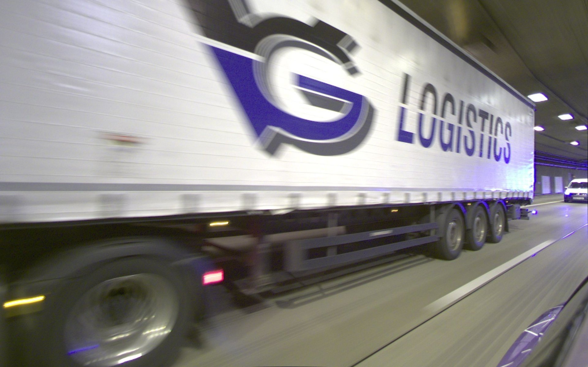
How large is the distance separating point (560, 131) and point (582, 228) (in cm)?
1626

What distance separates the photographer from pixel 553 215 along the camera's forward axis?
13.1 meters

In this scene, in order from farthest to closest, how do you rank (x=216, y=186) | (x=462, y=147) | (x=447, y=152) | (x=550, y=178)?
(x=550, y=178) → (x=462, y=147) → (x=447, y=152) → (x=216, y=186)

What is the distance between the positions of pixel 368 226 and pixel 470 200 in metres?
2.22

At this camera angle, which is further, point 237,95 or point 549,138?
point 549,138

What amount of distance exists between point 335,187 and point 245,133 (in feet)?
3.91

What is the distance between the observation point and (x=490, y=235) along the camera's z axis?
696 centimetres

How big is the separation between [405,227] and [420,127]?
2.77 m

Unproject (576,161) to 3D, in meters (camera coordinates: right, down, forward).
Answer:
(40.12, -2.58, 42.56)

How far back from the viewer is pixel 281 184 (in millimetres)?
2861

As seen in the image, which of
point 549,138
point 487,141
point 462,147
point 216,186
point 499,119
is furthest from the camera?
point 549,138

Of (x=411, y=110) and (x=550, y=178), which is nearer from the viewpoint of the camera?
(x=411, y=110)

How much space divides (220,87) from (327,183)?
146 centimetres

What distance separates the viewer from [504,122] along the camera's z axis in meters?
7.47

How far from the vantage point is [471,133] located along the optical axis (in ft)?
20.0

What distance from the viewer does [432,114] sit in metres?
5.06

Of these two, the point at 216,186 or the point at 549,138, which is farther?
the point at 549,138

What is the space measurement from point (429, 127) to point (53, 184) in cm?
494

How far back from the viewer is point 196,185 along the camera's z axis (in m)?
2.32

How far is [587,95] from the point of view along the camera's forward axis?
13021 millimetres

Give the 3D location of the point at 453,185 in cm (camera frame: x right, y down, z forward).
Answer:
(299, 9, 555)

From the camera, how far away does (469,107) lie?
19.0 feet

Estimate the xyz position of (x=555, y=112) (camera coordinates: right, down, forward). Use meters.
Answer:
(13.86, -3.40, 15.86)
